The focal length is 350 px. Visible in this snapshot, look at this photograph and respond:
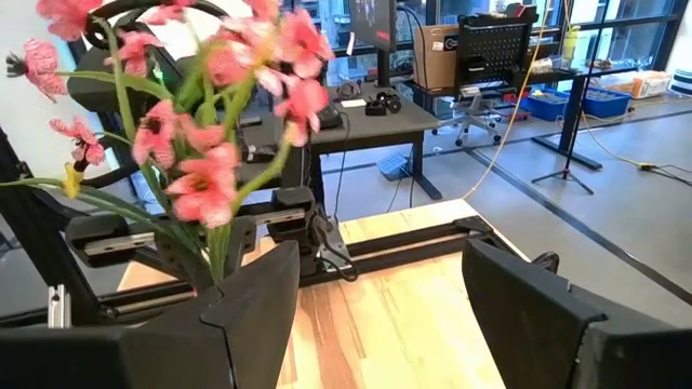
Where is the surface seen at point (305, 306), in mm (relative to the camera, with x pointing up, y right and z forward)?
(-190, -78, 596)

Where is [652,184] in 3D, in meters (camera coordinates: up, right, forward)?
(0.079, 2.233, 2.576)

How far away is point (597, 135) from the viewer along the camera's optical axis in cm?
345.1

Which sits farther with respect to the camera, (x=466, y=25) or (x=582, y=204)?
(x=582, y=204)

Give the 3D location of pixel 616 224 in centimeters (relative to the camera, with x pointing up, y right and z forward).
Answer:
(-18.5, 167.1, 218.9)

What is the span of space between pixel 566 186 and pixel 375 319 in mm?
2624

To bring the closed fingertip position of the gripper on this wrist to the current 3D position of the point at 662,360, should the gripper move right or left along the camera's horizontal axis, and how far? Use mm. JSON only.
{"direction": "right", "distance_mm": 30}

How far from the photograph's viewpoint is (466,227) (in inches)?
28.92

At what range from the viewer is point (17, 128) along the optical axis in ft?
7.859

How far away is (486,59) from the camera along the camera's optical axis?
2155 mm

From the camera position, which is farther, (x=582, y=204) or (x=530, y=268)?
(x=582, y=204)

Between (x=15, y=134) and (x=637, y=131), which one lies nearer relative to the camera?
(x=15, y=134)

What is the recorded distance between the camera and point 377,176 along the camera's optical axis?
2.934 metres

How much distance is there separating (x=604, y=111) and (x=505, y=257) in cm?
479.3

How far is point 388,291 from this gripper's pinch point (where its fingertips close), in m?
0.529

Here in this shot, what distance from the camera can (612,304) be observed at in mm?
66

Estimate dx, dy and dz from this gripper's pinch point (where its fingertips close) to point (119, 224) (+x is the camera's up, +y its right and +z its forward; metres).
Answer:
(-0.003, -0.182, 0.148)

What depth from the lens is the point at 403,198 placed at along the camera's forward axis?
260.0 cm

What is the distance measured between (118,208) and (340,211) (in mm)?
2239

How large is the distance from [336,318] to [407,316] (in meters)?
0.113

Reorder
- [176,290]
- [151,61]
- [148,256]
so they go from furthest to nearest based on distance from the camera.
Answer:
1. [176,290]
2. [148,256]
3. [151,61]

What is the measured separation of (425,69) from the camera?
2267 millimetres

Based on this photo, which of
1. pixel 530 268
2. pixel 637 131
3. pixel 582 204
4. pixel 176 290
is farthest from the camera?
pixel 637 131

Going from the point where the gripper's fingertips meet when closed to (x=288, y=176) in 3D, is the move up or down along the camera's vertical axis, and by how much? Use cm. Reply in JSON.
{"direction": "up", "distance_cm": 4.8}

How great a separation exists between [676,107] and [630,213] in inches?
108.76

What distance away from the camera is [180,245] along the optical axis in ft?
0.849

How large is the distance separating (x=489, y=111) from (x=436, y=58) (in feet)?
5.974
